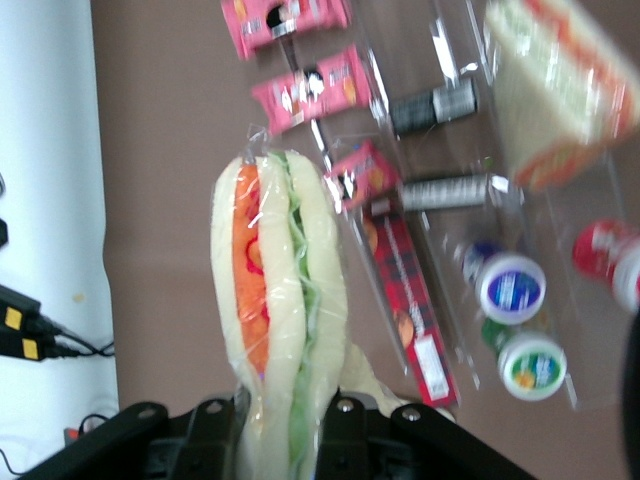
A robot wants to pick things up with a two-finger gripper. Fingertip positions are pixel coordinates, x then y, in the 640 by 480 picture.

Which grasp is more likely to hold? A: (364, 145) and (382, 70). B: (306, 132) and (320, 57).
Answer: B

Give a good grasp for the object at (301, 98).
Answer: [[303, 64], [325, 126]]

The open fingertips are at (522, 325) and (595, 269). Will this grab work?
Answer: No

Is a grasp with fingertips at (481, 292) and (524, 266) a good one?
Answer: No

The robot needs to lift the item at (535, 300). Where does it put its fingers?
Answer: [[468, 306], [539, 252]]

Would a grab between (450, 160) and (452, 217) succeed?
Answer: Yes

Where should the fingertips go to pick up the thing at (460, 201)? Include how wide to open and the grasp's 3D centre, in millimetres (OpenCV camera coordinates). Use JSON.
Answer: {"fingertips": [[437, 162], [439, 217]], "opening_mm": 54, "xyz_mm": [112, -49, 377]}

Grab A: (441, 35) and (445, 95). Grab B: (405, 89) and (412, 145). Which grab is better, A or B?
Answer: B

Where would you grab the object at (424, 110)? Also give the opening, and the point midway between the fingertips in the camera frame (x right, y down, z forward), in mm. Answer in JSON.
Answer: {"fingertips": [[422, 82], [437, 139]], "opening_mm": 54, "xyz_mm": [99, -121, 359]}

